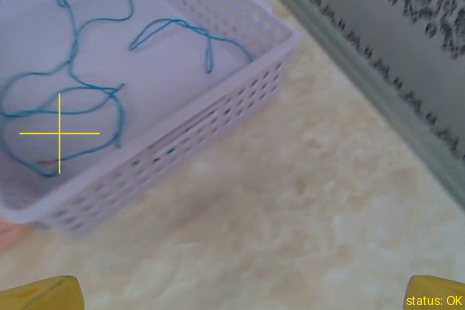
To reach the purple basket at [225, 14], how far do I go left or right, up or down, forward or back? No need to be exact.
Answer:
Left 2 cm, up 7 cm, forward 30 cm.
